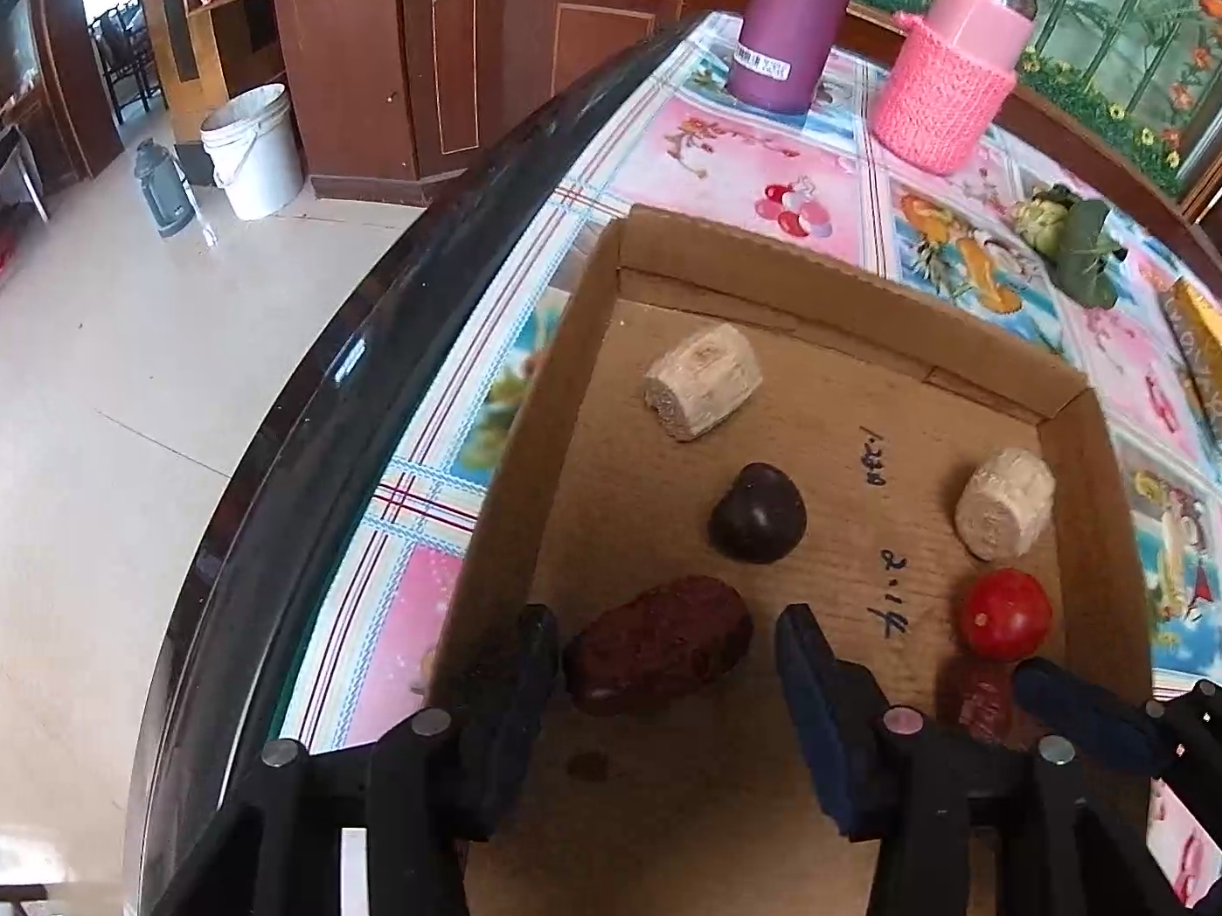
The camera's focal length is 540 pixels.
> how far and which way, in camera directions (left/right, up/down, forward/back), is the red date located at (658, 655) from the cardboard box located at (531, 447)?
right: 1.2 inches / down: 1.8 inches / back: 0.7 inches
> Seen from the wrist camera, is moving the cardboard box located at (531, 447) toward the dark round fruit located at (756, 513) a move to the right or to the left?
right
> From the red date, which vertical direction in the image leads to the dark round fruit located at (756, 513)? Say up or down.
up
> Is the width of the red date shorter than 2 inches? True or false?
true
